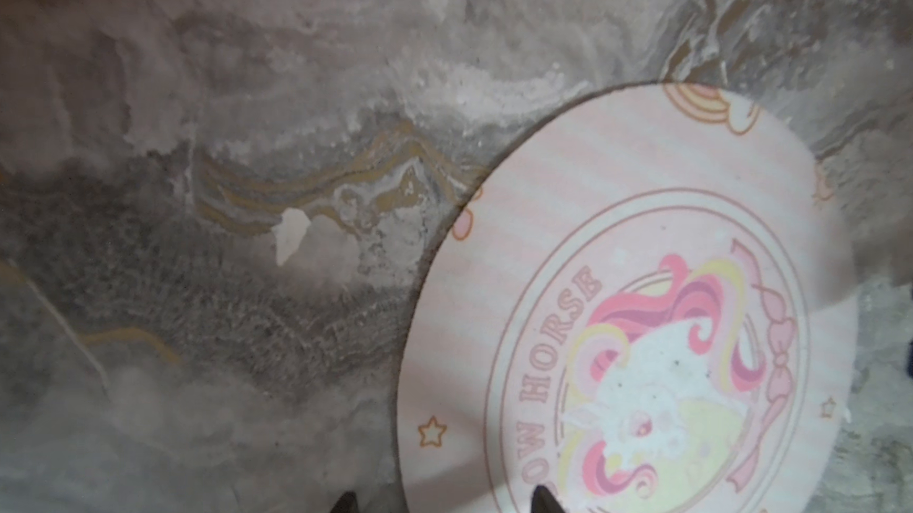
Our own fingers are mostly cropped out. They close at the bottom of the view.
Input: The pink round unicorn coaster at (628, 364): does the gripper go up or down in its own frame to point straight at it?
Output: Up.
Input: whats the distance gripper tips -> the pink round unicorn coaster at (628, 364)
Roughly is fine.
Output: 67mm.
